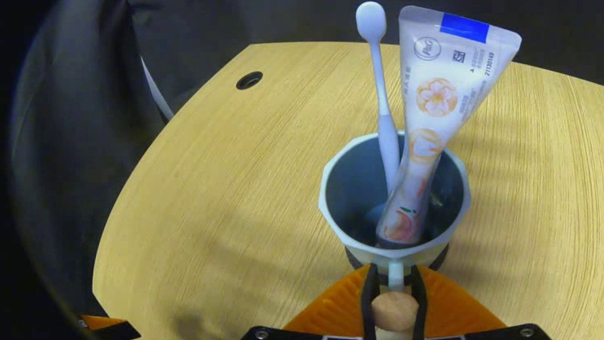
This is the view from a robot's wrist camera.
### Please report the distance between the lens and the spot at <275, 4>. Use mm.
382

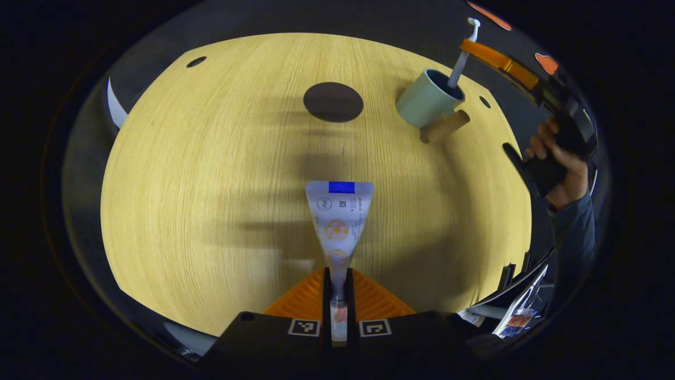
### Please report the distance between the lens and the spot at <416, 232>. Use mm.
193

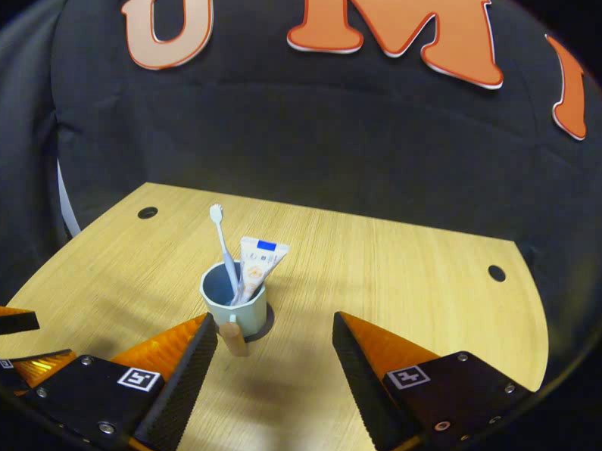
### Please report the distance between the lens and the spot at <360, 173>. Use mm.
447

